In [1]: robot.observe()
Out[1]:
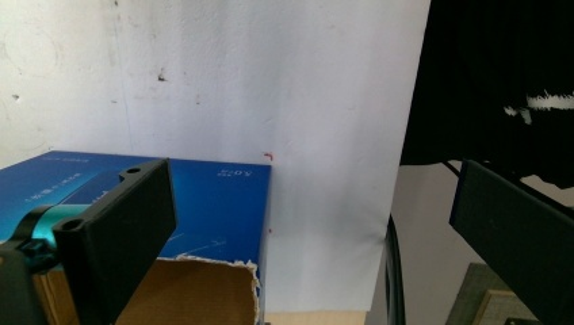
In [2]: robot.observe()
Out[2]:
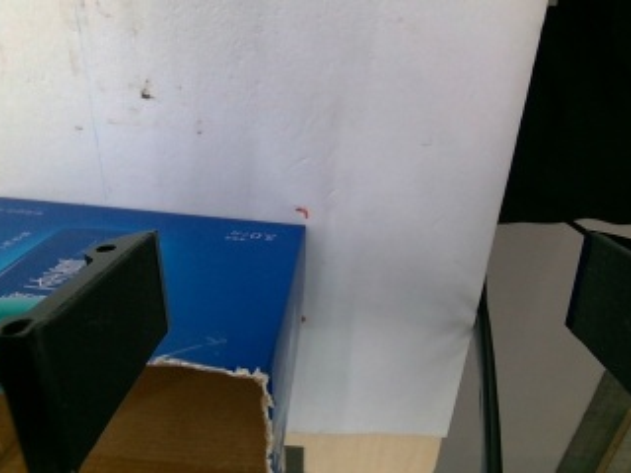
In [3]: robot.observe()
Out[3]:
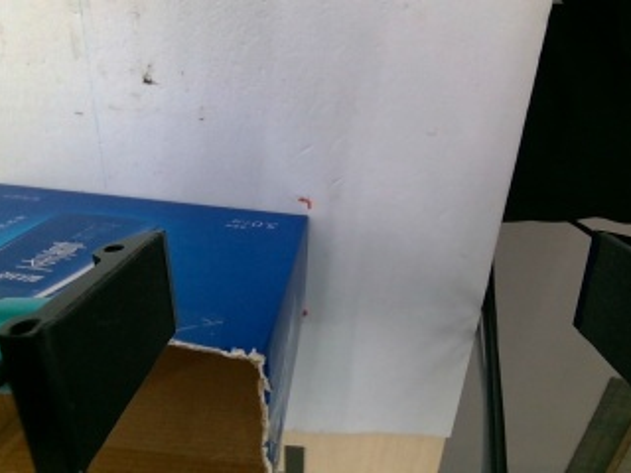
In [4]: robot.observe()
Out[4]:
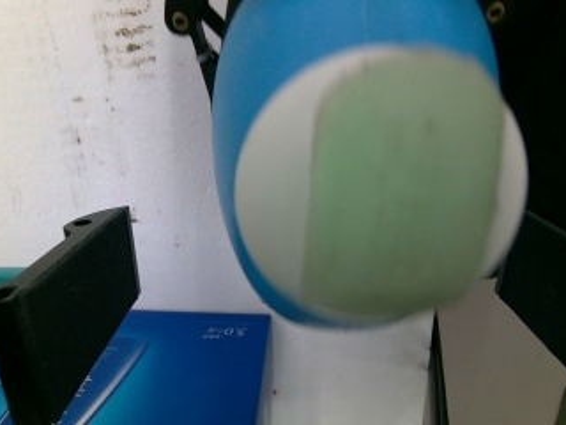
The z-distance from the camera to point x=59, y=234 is 33.0cm.
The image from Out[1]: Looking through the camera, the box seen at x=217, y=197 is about 25.1cm away.
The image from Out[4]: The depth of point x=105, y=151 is 30.8cm.
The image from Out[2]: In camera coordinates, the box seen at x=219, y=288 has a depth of 23.8cm.
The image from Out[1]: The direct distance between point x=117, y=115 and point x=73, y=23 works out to 9.2cm.
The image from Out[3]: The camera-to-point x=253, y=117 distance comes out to 29.9cm.
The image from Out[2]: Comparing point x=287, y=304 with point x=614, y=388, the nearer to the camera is point x=287, y=304.
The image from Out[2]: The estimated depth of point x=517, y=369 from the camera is 105.7cm.
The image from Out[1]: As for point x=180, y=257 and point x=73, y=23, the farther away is point x=73, y=23.
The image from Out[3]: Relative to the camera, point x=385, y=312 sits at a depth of 34.8cm.
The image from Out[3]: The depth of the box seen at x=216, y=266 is 23.8cm.
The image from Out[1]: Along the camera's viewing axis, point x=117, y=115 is 30.9cm out.
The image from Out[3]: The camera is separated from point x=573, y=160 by 35.3cm.
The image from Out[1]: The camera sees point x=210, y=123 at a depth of 31.3cm.
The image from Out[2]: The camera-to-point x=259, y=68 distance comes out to 28.6cm.
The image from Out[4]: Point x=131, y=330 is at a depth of 31.6cm.
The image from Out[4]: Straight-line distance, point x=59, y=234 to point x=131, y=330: 10.5cm.
